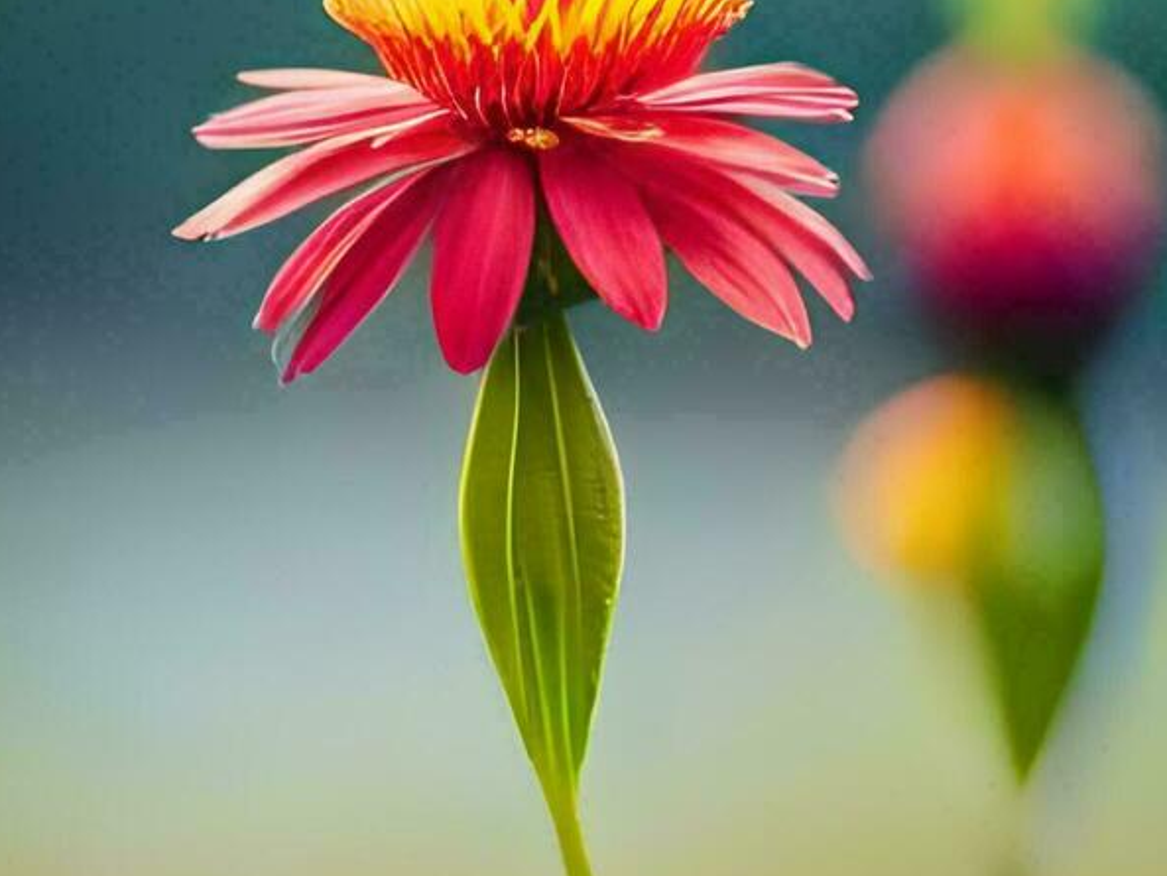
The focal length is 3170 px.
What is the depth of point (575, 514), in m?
0.29
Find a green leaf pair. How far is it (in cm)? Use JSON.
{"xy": [544, 550], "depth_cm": 28.6}
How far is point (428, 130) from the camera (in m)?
0.29
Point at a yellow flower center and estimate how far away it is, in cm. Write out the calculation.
Position in the image: (536, 38)
Edges: (329, 14), (742, 18)
Size in the image = √((742 − 329)² + (18 − 14)²) = 413 px
Actual size ≈ 3.8 cm
Depth = focal length × actual size / size in the image = 3170 × 3.8 / 413 = 29.2 cm
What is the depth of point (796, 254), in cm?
28.6
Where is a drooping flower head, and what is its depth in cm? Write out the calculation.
Position in the image: (536, 156)
Edges: (199, 140), (853, 111)
Size in the image = √((853 − 199)² + (140 − 111)²) = 655 px
Actual size ≈ 6.0 cm
Depth = focal length × actual size / size in the image = 3170 × 6.0 / 655 = 29.0 cm
